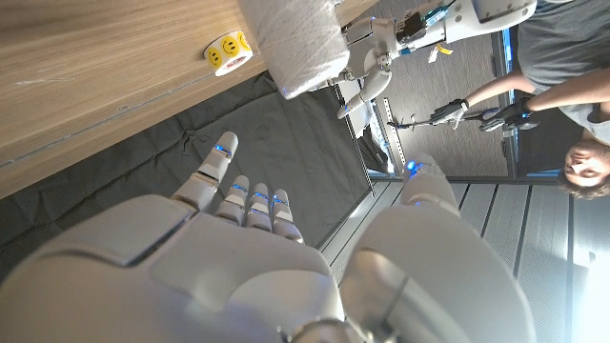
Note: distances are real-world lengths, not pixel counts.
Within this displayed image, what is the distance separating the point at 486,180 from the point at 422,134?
60.9 cm

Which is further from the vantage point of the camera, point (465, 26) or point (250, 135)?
point (250, 135)

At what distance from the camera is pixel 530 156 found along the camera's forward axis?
4.931ft

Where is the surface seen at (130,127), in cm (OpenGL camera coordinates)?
(-38.2, 10.2, -47.2)

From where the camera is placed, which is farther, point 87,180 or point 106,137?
point 87,180

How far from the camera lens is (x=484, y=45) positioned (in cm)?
137.2

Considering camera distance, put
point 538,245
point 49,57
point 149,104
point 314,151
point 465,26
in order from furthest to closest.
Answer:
point 538,245 → point 314,151 → point 149,104 → point 465,26 → point 49,57

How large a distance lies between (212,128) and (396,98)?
5.730 feet

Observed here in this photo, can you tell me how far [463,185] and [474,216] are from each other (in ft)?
1.199

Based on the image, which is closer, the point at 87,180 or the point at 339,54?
the point at 339,54

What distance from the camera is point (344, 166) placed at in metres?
1.188

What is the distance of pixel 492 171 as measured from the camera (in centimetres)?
171.4

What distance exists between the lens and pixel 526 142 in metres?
1.474

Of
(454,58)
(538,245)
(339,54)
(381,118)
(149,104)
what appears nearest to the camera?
(339,54)

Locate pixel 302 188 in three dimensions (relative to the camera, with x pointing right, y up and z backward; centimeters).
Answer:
(0.8, -5.3, -104.8)

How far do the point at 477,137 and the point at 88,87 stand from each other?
215.8 cm

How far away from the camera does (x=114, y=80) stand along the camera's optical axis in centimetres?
23.8

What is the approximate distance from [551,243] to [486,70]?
1.070 metres

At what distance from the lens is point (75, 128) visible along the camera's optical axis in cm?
30.3

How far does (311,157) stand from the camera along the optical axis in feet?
3.477

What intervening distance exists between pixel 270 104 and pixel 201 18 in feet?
2.322

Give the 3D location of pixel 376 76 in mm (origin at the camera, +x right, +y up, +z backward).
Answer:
(111, 135, -310)

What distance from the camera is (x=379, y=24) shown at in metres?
0.289
